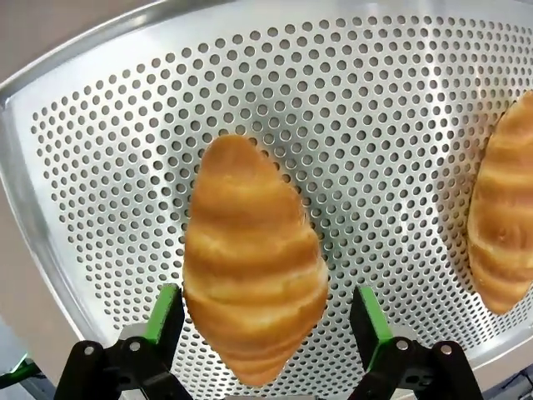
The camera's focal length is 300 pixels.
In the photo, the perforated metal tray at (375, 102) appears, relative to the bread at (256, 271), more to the right.
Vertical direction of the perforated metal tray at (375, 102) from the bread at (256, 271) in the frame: up
